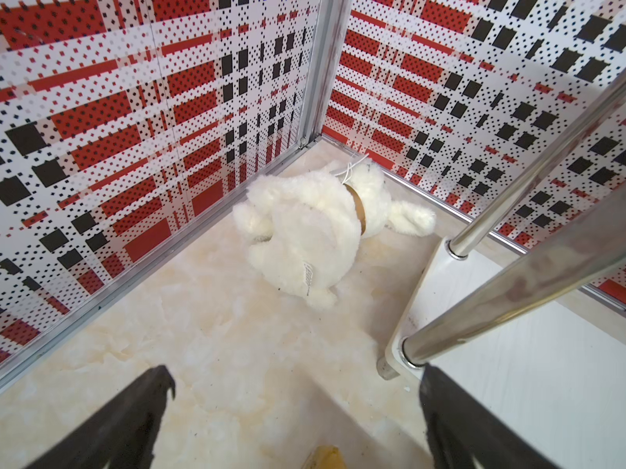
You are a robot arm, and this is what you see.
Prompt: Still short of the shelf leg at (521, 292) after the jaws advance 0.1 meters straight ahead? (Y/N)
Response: N

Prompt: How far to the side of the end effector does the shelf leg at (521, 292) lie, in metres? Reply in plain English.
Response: For the shelf leg at (521, 292): 0.140 meters right.

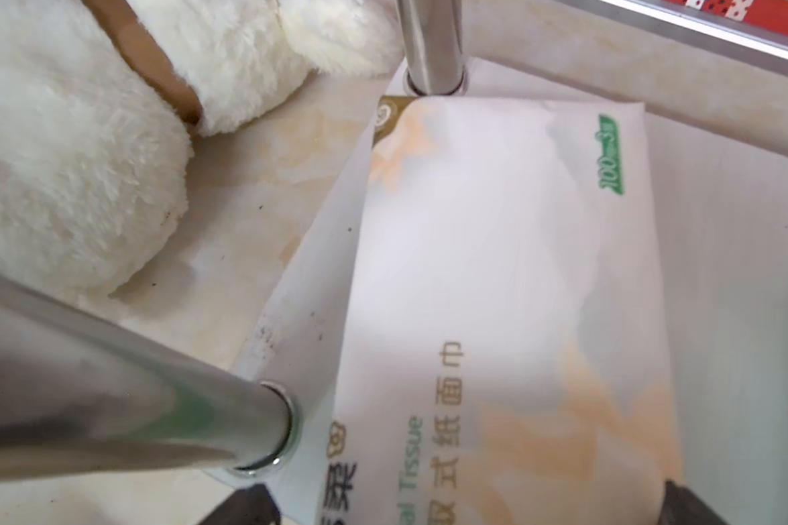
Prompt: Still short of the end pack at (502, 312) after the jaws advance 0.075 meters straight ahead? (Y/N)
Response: N

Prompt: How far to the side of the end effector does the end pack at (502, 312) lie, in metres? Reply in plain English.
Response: For the end pack at (502, 312): 0.012 meters right.

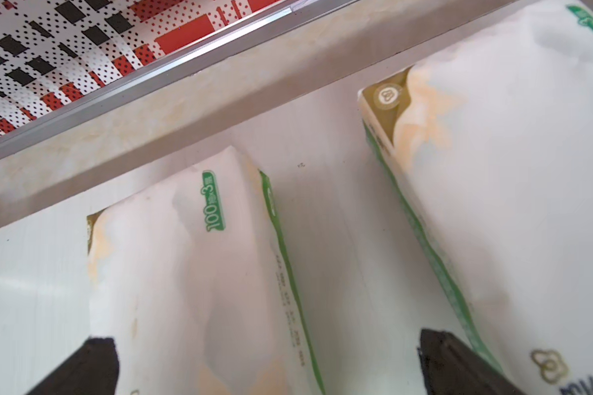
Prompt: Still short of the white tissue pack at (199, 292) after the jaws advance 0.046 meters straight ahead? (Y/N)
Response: N

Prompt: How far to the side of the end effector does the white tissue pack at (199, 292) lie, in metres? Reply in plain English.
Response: For the white tissue pack at (199, 292): 0.026 meters left.

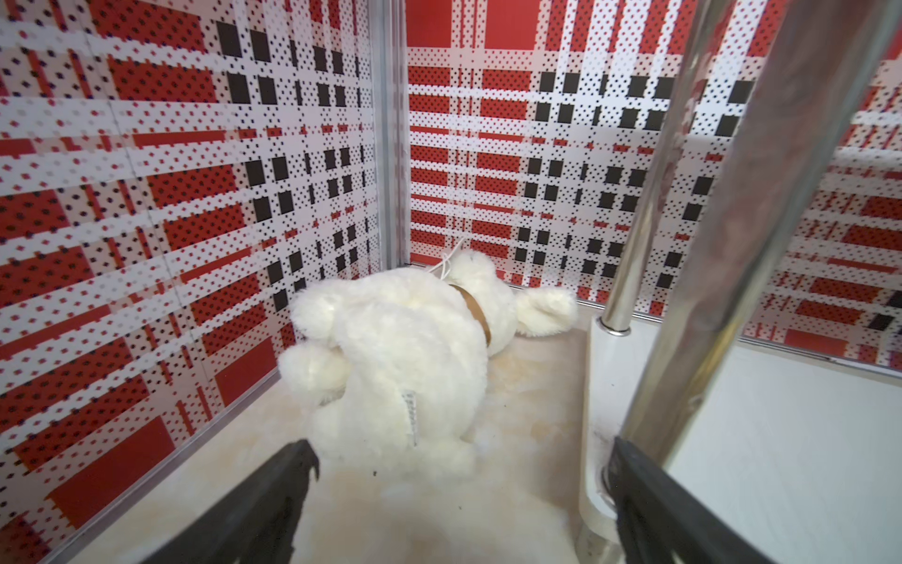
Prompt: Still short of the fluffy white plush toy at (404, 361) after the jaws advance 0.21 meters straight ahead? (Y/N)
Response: N

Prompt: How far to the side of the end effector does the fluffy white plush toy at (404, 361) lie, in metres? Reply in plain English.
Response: For the fluffy white plush toy at (404, 361): 0.030 meters left.

